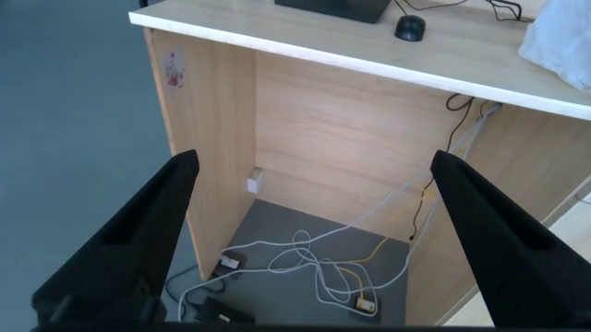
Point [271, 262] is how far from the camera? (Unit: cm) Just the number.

121.0

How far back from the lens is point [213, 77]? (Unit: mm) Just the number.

759

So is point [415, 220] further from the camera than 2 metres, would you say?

No

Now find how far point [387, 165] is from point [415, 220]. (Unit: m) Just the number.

0.279

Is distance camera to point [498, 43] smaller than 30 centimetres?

No

